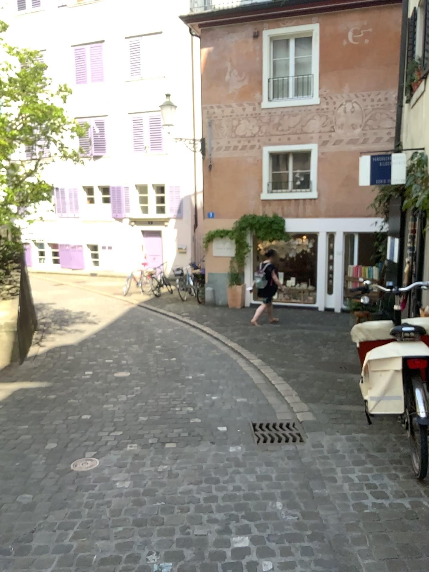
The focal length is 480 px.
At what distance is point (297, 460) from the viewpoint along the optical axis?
3250 mm

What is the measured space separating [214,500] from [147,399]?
2.00 metres

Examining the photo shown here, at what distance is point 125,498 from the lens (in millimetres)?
2795

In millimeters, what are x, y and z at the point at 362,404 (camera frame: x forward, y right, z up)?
(4238, 1295, -1062)

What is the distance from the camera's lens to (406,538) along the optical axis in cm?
232

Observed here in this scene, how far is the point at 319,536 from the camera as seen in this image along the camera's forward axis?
92.9 inches

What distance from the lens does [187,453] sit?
3398mm

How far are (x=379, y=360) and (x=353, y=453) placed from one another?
2.90 feet

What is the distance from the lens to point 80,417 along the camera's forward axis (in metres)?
4.18

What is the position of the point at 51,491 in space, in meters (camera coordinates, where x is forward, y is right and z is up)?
(2.91, -1.00, -1.26)

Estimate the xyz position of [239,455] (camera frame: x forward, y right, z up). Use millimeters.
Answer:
(3355, 166, -1200)

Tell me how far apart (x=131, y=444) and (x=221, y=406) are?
108cm

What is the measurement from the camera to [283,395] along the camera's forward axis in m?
4.71

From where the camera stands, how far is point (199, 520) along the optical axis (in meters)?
2.54

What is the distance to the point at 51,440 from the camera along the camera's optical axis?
3.71m
